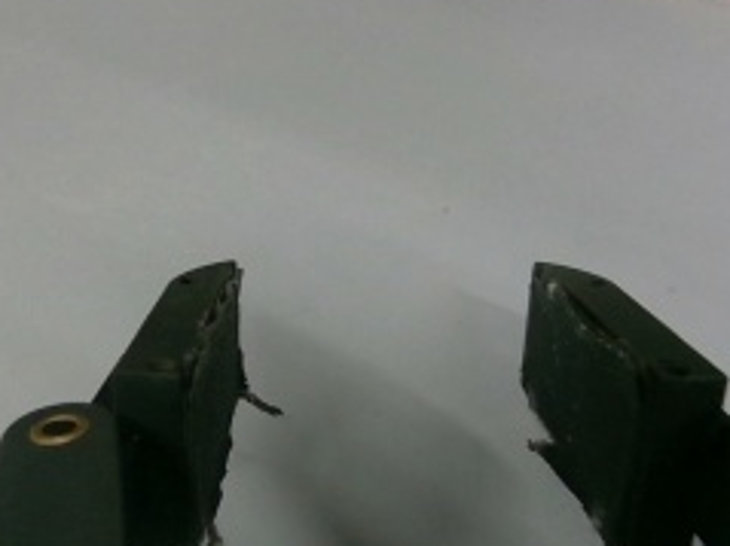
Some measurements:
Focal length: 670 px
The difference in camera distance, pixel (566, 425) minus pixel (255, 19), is -99 mm.
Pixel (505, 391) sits 124 mm from the camera.
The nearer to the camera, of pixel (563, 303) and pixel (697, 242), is pixel (563, 303).
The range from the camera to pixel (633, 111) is 164 mm.
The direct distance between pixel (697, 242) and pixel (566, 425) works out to 75 mm.
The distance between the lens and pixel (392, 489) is 114 mm.
